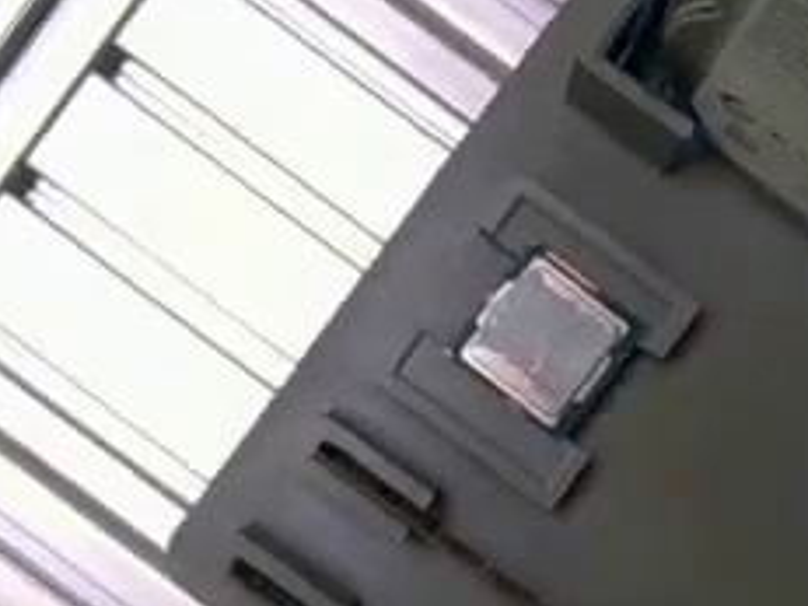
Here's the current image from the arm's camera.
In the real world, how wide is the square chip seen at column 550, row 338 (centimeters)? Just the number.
3.6

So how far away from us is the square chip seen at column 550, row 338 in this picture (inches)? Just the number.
13.6

